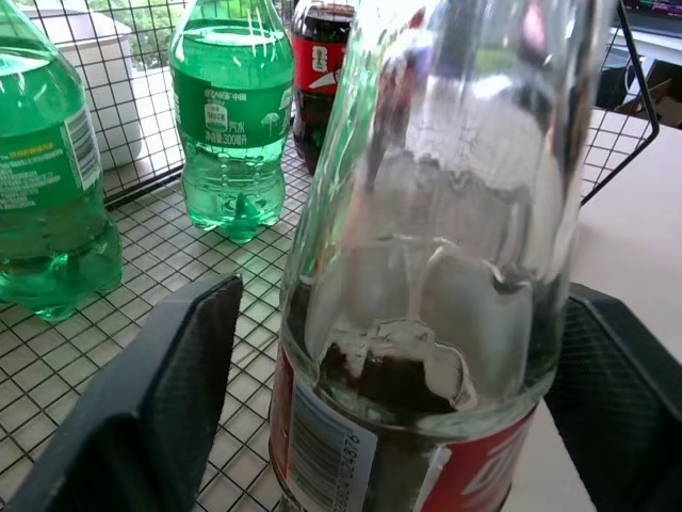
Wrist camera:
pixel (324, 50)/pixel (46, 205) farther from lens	pixel (324, 50)
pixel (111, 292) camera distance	21.7 centimetres
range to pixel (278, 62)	20.4 centimetres
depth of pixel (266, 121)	20.9 centimetres
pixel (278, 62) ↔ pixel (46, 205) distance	11.9 centimetres
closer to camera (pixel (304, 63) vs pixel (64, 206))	pixel (64, 206)
